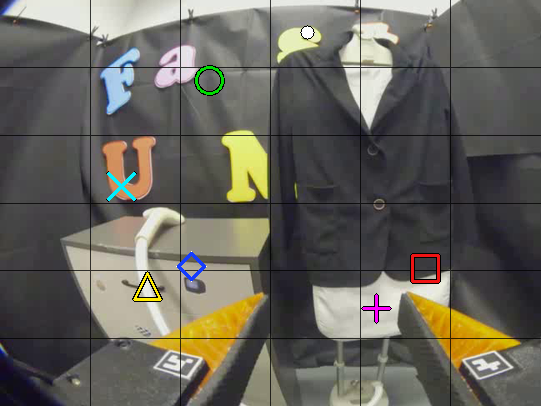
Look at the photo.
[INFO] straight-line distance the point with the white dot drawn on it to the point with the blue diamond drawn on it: 1.056 metres
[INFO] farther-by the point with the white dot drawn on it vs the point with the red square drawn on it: 0.404 metres
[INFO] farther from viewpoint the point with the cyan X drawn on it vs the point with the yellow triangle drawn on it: The point with the cyan X drawn on it
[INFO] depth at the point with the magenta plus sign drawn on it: 0.522 metres
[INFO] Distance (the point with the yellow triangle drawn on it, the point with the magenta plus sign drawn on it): 0.475 metres
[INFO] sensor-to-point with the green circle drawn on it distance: 0.958 metres
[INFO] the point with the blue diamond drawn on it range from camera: 0.482 metres
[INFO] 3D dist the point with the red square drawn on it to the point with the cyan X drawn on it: 1.179 metres
